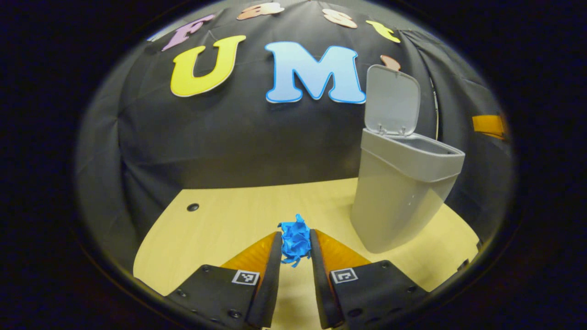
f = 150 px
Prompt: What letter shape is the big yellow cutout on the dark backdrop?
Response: A letter U

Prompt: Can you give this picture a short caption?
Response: Gripper holding crumpled blue item near open bin

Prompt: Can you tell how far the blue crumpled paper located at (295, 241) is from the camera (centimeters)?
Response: 12.4

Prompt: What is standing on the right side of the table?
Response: A grey bin with its lid open

